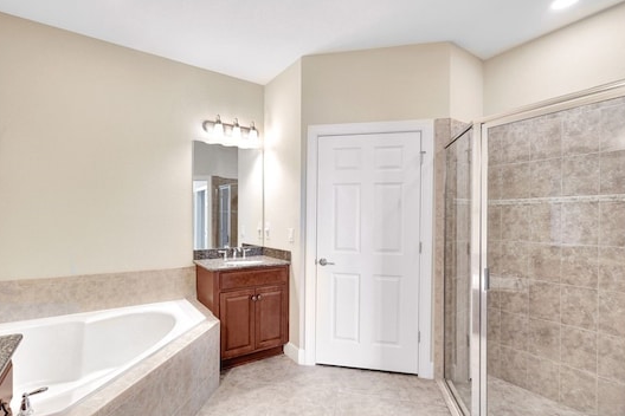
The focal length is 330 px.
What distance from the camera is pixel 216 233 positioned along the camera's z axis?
10.4ft

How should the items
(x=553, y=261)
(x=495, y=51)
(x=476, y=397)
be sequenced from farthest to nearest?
(x=495, y=51)
(x=553, y=261)
(x=476, y=397)

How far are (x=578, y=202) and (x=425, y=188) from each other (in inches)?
37.4

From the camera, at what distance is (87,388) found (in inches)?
56.7

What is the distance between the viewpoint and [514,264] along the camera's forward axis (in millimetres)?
2497

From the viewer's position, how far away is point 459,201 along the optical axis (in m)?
2.45

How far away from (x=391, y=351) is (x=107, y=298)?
2.35 m

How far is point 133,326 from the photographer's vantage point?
2.46 m

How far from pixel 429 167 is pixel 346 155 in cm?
67

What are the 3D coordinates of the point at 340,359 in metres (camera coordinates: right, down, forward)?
(0.23, 1.32, 2.81)

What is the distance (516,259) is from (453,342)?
769 millimetres

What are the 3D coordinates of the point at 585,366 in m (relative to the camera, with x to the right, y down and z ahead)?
(1.77, 1.04, 2.21)

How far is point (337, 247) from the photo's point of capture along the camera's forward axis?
2.86 metres

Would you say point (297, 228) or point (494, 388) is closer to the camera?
point (494, 388)

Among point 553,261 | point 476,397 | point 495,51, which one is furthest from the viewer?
point 495,51

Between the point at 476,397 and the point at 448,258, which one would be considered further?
the point at 448,258

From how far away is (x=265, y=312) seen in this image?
112 inches

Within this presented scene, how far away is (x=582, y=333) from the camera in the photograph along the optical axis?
2226 millimetres

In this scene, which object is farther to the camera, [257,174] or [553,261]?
[257,174]

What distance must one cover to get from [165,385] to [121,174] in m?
1.73

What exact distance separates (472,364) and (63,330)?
9.06 feet

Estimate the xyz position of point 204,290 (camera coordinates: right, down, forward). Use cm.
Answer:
(-95, 72, 281)

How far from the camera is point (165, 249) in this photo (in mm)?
2859
